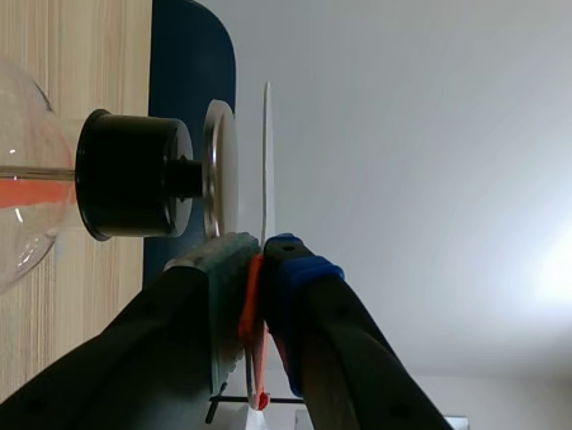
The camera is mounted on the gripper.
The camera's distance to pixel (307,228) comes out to 1.564 metres.
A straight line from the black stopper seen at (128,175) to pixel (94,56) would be 0.318 metres long.
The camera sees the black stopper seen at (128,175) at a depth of 0.138 metres.
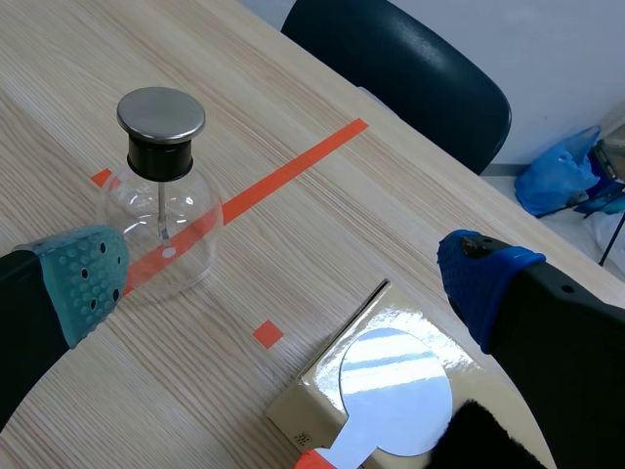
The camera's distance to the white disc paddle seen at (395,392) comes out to 0.215 metres.
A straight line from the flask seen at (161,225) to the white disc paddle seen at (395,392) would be 0.183 metres long.
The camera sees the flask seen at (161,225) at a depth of 0.257 metres.
